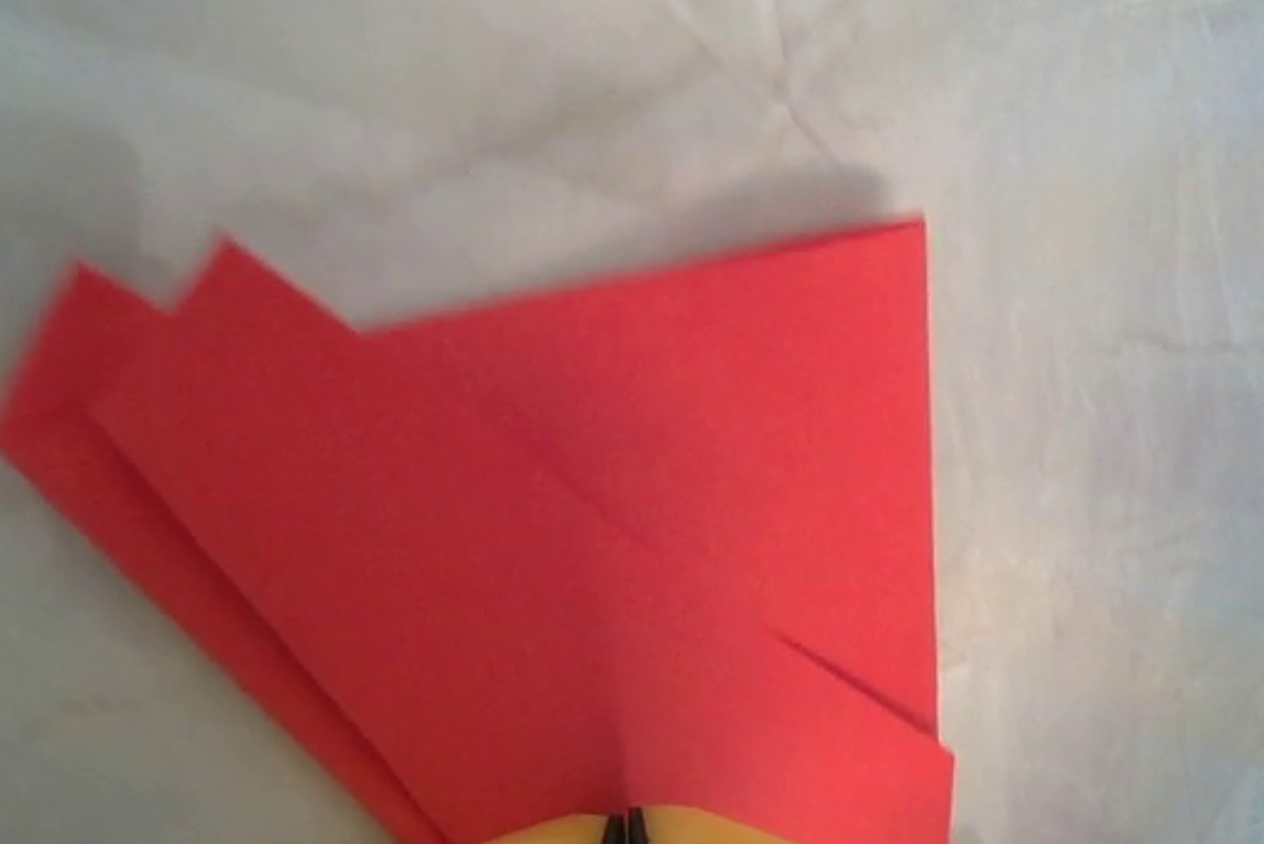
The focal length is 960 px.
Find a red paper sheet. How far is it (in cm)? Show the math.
Pixel: (536, 669)
Opposite edges: (409, 789), (610, 523)
Apparent size = sqrt((610 - 409)^2 + (789 - 523)^2) = 333 px
True size ≈ 2.8 cm
Distance from the camera = focal length * true size / apparent size = 960 * 2.8 / 333 = 8.1 cm
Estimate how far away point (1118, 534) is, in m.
0.143
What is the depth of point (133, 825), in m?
0.067
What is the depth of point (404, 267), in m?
0.071
